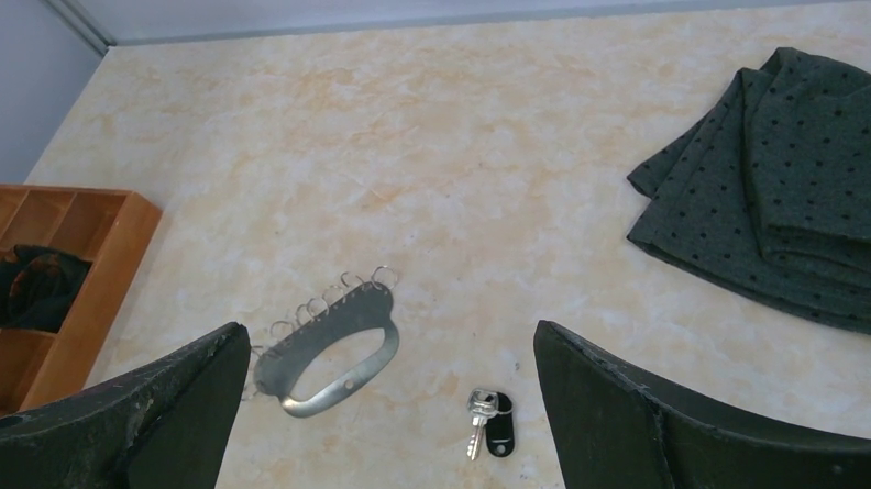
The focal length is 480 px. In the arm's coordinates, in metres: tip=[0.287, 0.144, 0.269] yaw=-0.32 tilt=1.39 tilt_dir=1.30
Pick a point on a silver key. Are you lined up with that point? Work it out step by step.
Silver key: pixel (484, 398)
Going straight down, the gripper lands at: (488, 451)
Offset right in the image ≈ 0.000 m
Offset up in the image ≈ 0.040 m
Image right, in the arm's axes = (cos(yaw), sin(yaw)) = (cos(-0.32), sin(-0.32)) = (0.949, -0.315)
Image up, in the arm's axes = (-sin(yaw), cos(yaw)) = (0.315, 0.949)
Move = offset right × image right + offset up × image up = 0.000 × (0.949, -0.315) + 0.040 × (0.315, 0.949) = (0.013, 0.038) m
New position = tip + move = (0.287, 0.144) + (0.013, 0.038) = (0.300, 0.182) m
Length of the move = √(0.013² + 0.038²) = 0.040 m
Lined up (within 0.02 m)? 0.040 ≥ 0.02, so no
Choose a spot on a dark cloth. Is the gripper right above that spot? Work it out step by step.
Dark cloth: pixel (756, 219)
Going straight down, the gripper lands at: (488, 451)
Offset right in the image ≈ 0.221 m
Offset up in the image ≈ 0.153 m
Image right, in the arm's axes = (cos(yaw), sin(yaw)) = (cos(-0.32), sin(-0.32)) = (0.949, -0.315)
Image up, in the arm's axes = (-sin(yaw), cos(yaw)) = (0.315, 0.949)
Move = offset right × image right + offset up × image up = 0.221 × (0.949, -0.315) + 0.153 × (0.315, 0.949) = (0.258, 0.076) m
New position = tip + move = (0.287, 0.144) + (0.258, 0.076) = (0.545, 0.220) m
Length of the move = √(0.258² + 0.076²) = 0.269 m
Lined up (within 0.02 m)? 0.269 ≥ 0.02, so no
